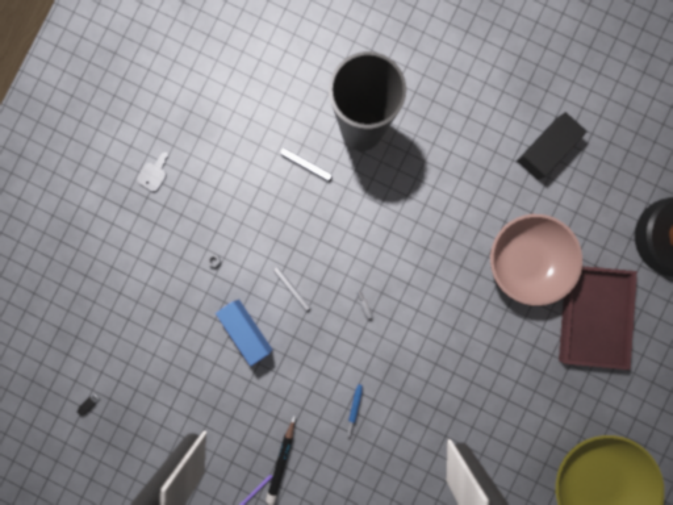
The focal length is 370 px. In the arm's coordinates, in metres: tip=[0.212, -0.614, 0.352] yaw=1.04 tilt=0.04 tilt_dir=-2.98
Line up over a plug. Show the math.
Plug: at (364, 305)
Spot straight below the gripper: (337, 329)
Offset right in the picture ≈ 0.029 m
Offset up in the picture ≈ 0.029 m
Picture right, in the arm's axes = (cos(yaw), sin(yaw)) = (cos(1.04), sin(1.04)) = (0.506, 0.862)
Picture up, in the arm's axes = (-sin(yaw), cos(yaw)) = (-0.862, 0.506)
Move = offset right × picture right + offset up × picture up = 0.029 × (0.506, 0.862) + 0.029 × (-0.862, 0.506) = (-0.010, 0.040) m
New position = tip + move = (0.212, -0.614) + (-0.010, 0.040) = (0.202, -0.574) m
Length of the move = √((-0.010)² + 0.040²) = 0.041 m
Already lined up (within 0.02 m)? 0.041 ≥ 0.02, so no
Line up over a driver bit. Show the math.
Driver bit: at (292, 288)
Spot straight below the gripper: (337, 329)
Offset right in the picture ≈ -0.052 m
Offset up in the picture ≈ 0.044 m
Picture right, in the arm's axes = (cos(yaw), sin(yaw)) = (cos(1.04), sin(1.04)) = (0.506, 0.862)
Picture up, in the arm's axes = (-sin(yaw), cos(yaw)) = (-0.862, 0.506)
Move = offset right × picture right + offset up × picture up = -0.052 × (0.506, 0.862) + 0.044 × (-0.862, 0.506) = (-0.064, -0.023) m
New position = tip + move = (0.212, -0.614) + (-0.064, -0.023) = (0.148, -0.637) m
Length of the move = √((-0.064)² + (-0.023)²) = 0.068 m
Already lined up (within 0.02 m)? 0.068 ≥ 0.02, so no
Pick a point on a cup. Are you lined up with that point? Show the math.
Cup: at (366, 97)
Spot straight below the gripper: (337, 329)
Offset right in the picture ≈ 0.021 m
Offset up in the picture ≈ 0.250 m
Picture right, in the arm's axes = (cos(yaw), sin(yaw)) = (cos(1.04), sin(1.04)) = (0.506, 0.862)
Picture up, in the arm's axes = (-sin(yaw), cos(yaw)) = (-0.862, 0.506)
Move = offset right × picture right + offset up × picture up = 0.021 × (0.506, 0.862) + 0.250 × (-0.862, 0.506) = (-0.205, 0.145) m
New position = tip + move = (0.212, -0.614) + (-0.205, 0.145) = (0.007, -0.469) m
Length of the move = √((-0.205)² + 0.145²) = 0.251 m
Lined up (within 0.02 m)? 0.251 ≥ 0.02, so no
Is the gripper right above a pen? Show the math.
Pen: at (280, 464)
Spot straight below the gripper: (337, 329)
Offset right in the picture ≈ -0.056 m
Offset up in the picture ≈ -0.148 m
Picture right, in the arm's axes = (cos(yaw), sin(yaw)) = (cos(1.04), sin(1.04)) = (0.506, 0.862)
Picture up, in the arm's axes = (-sin(yaw), cos(yaw)) = (-0.862, 0.506)
Move = offset right × picture right + offset up × picture up = -0.056 × (0.506, 0.862) + (-0.148) × (-0.862, 0.506) = (0.099, -0.123) m
New position = tip + move = (0.212, -0.614) + (0.099, -0.123) = (0.311, -0.737) m
Length of the move = √(0.099² + (-0.123)²) = 0.158 m
Lined up (within 0.02 m)? 0.158 ≥ 0.02, so no
